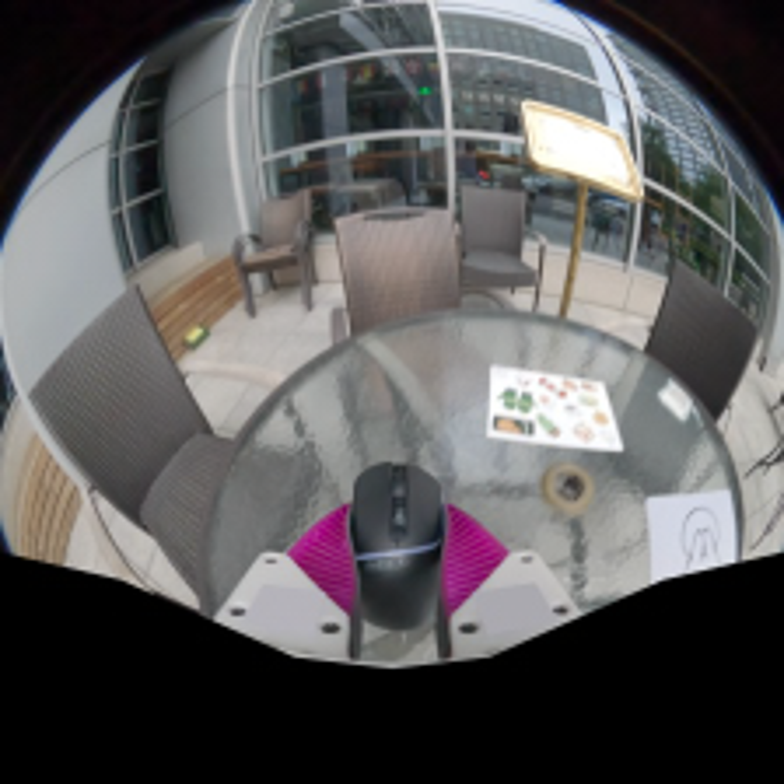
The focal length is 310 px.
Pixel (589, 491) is 0.0 inches above the table.
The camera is 12.5 inches above the table.
